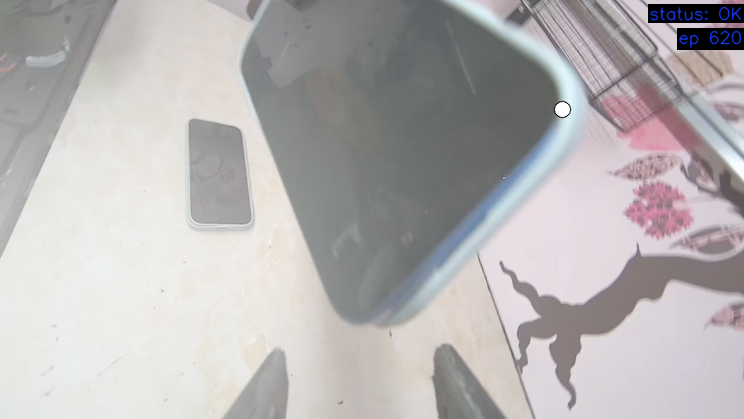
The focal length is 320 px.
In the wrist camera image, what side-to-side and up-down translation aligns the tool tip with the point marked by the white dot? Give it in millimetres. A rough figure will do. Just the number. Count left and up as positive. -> -34, 75
